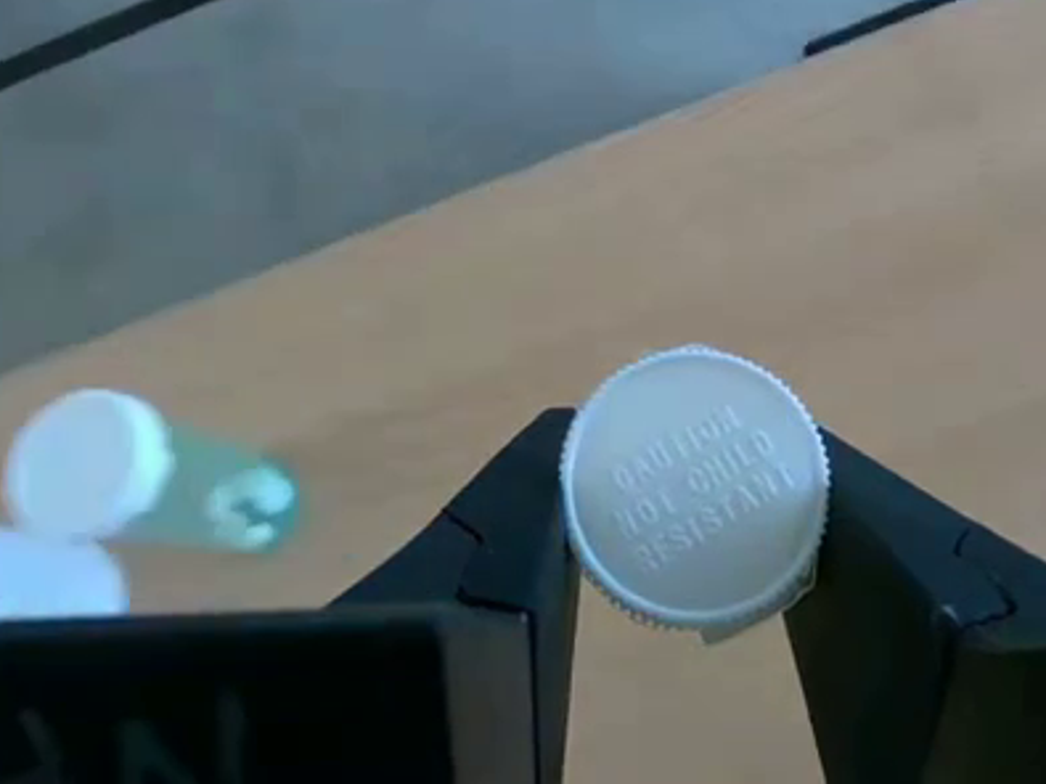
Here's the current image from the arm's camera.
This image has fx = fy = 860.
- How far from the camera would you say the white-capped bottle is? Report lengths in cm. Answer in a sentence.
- From the lens, the white-capped bottle is about 8.4 cm away.
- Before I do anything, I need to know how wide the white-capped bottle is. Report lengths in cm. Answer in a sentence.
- From the image, the width of the white-capped bottle is estimated at 2.7 cm.
